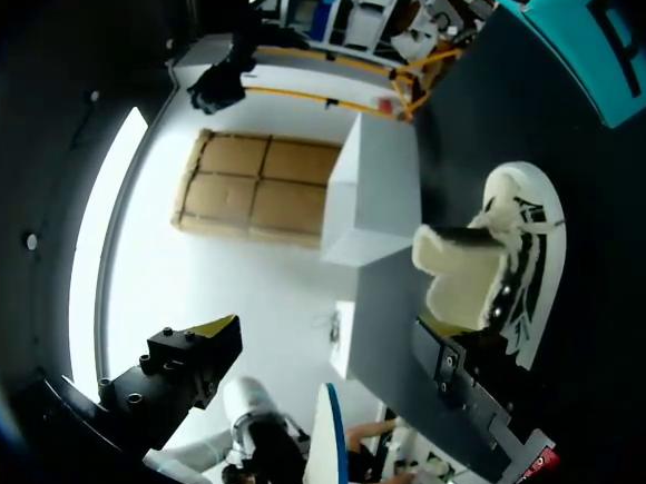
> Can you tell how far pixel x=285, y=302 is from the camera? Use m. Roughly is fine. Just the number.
1.5
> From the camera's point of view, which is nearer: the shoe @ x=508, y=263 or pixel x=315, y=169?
shoe @ x=508, y=263
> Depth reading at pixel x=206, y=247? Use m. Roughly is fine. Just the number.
1.5
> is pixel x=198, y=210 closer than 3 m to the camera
yes
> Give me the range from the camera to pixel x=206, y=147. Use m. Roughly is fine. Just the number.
1.6
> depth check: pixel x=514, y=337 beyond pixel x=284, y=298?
no
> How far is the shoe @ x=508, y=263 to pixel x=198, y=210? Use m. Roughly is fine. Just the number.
1.6
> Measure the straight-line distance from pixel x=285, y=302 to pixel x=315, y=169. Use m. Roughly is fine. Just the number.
0.9
